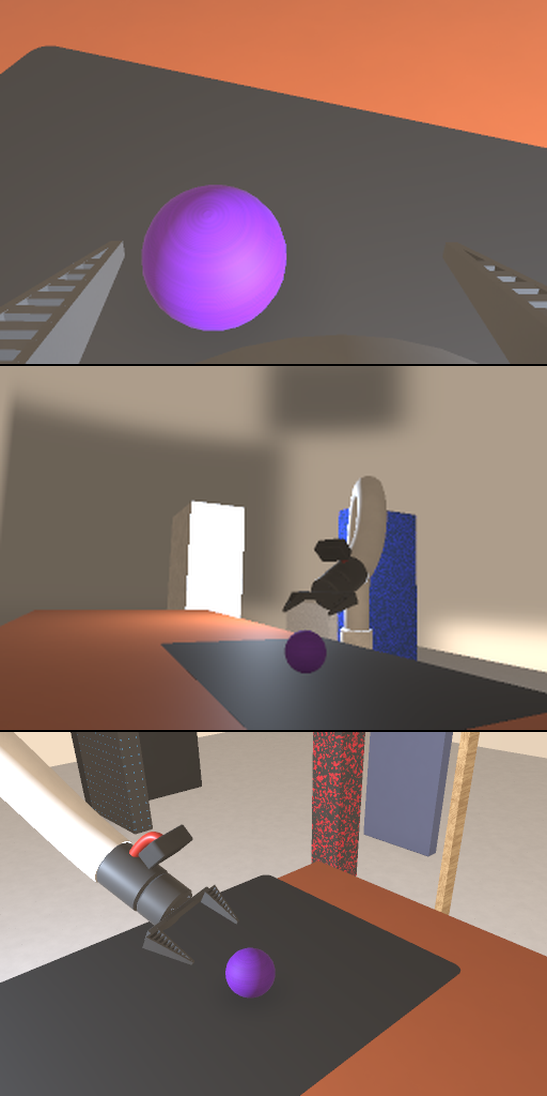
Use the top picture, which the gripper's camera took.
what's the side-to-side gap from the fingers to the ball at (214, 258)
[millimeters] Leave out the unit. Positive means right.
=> -24
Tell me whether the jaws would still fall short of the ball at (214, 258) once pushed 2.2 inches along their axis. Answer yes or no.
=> no
